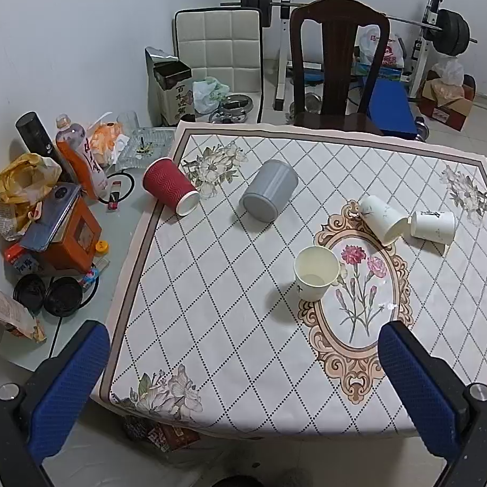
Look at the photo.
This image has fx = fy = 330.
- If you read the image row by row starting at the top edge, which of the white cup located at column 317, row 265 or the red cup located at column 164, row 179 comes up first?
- The red cup.
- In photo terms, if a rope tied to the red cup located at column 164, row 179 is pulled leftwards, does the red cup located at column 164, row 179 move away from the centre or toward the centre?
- Away from the centre.
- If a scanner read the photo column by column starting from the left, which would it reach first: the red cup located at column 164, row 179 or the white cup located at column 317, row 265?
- The red cup.
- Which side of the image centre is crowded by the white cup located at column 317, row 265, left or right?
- Right.
